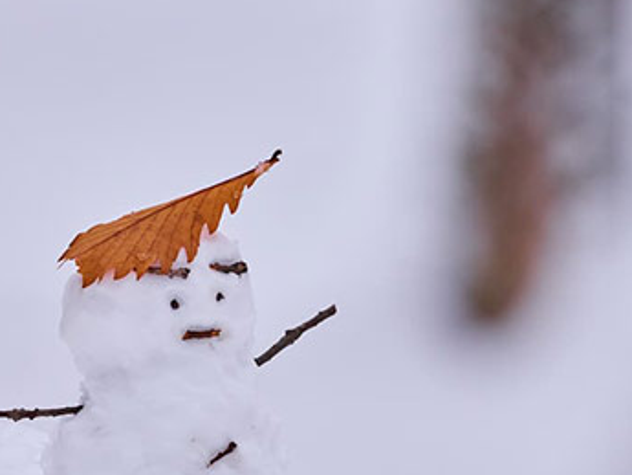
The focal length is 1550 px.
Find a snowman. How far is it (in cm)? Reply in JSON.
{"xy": [165, 395], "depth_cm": 62.7}
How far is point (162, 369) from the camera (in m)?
0.630
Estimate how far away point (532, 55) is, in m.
0.681
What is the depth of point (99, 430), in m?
0.628
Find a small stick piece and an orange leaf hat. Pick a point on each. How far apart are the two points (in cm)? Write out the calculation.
Small stick piece: pixel (2, 415), depth ~ 64.3 cm
Orange leaf hat: pixel (158, 230), depth ~ 62.6 cm
Difference across the image ~ 10.1 cm
Depth difference = 64.3 - 62.6 = 1.7 cm
Straight-line distance = sqrt(difference across the image**2 + depth difference**2) = sqrt(10.1**2 + 1.7**2) = 10.2 cm
